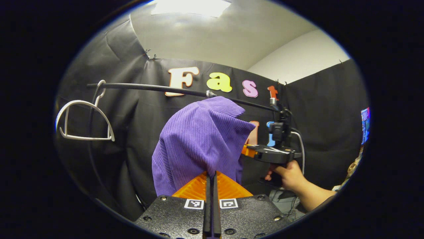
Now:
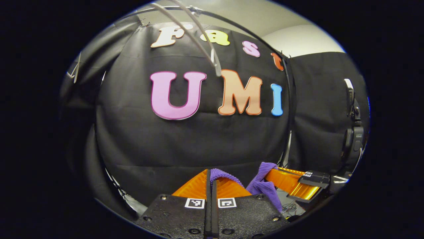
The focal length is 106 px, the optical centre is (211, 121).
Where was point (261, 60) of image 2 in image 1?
[259, 99]
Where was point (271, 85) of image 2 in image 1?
[267, 123]
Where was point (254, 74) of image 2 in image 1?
[252, 118]
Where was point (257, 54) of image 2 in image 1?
[256, 94]
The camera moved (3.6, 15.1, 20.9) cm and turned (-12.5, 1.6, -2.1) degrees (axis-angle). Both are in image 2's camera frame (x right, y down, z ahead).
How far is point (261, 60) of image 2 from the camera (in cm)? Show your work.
In image 1: (259, 99)
Lens distortion: too large to triangulate
Estimated depth ≈ 66.8 cm
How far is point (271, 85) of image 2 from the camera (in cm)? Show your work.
In image 1: (267, 123)
Lens distortion: too large to triangulate
Estimated depth ≈ 65.8 cm
